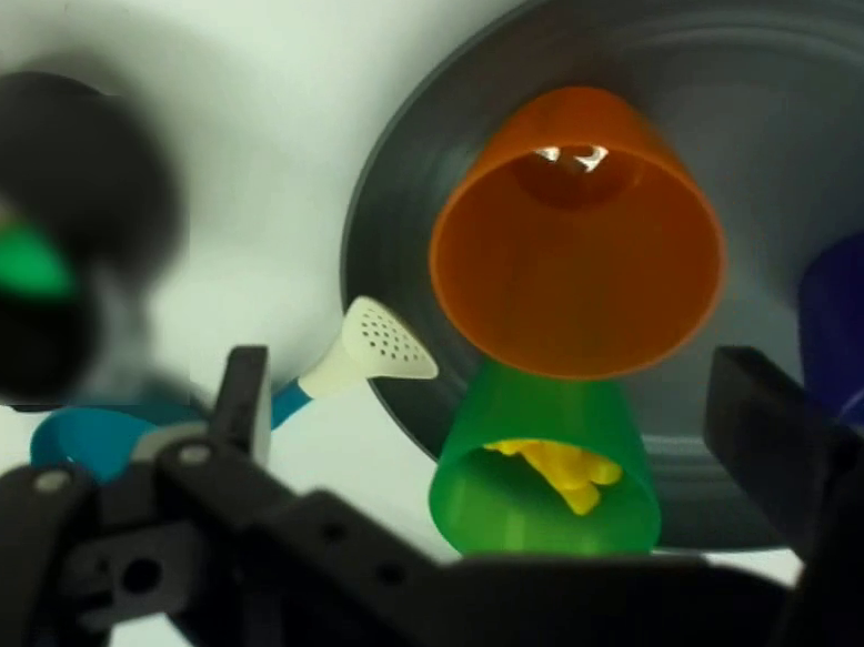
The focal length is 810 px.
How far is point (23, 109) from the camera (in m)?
0.297
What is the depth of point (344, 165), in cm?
32.4
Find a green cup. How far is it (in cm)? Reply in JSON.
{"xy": [499, 508], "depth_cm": 32.4}
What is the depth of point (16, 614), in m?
0.086
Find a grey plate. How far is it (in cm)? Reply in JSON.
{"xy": [820, 57], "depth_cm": 25.3}
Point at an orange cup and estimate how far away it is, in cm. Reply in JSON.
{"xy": [578, 236], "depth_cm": 28.7}
